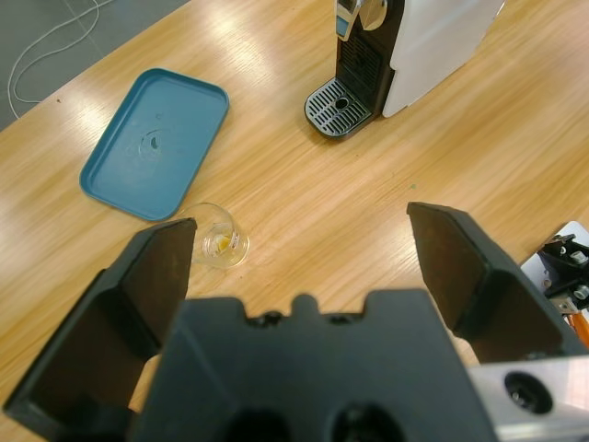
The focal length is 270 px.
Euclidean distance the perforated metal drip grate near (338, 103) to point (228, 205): 0.22 m.
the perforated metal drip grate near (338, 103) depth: 0.40 m.
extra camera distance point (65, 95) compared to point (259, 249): 0.08 m.
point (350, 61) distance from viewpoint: 0.36 m.
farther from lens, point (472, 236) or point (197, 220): Point (197, 220).
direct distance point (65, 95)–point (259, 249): 0.45 m.
